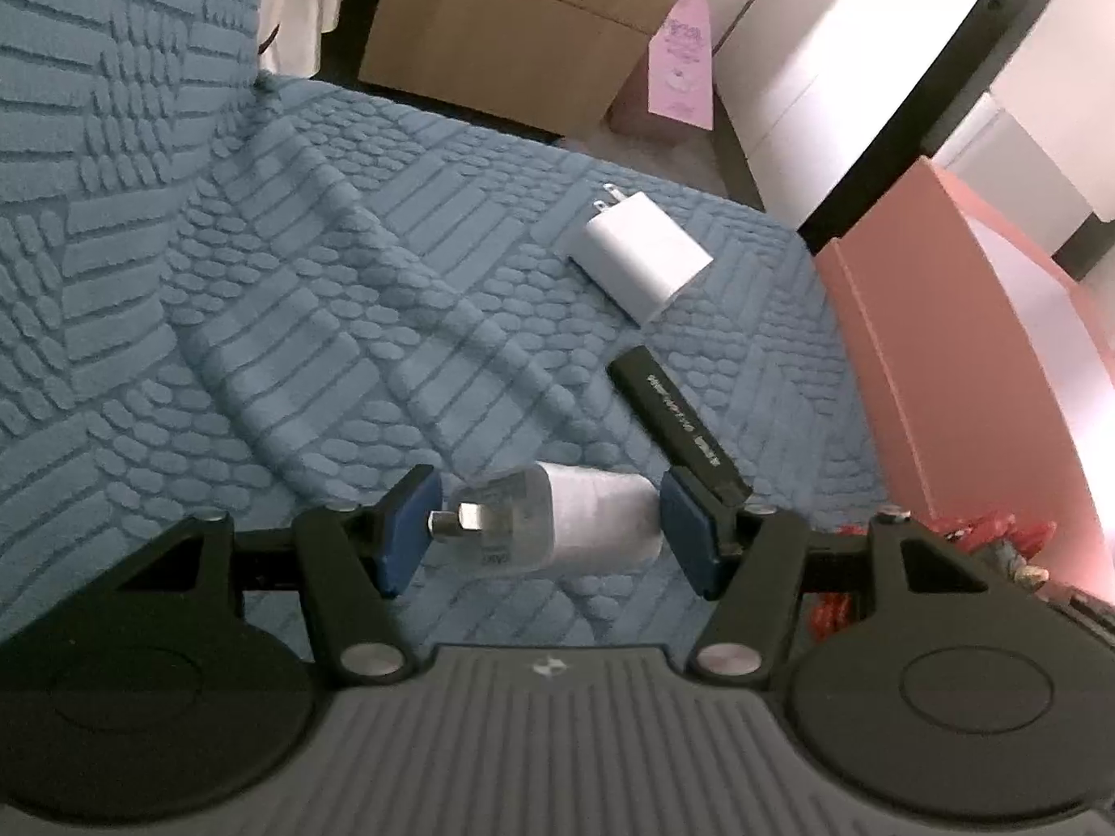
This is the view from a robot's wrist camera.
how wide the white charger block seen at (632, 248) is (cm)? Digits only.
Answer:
5.2
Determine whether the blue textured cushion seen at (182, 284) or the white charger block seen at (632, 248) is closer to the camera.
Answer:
blue textured cushion
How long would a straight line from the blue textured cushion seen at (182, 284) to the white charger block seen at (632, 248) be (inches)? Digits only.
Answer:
7.8
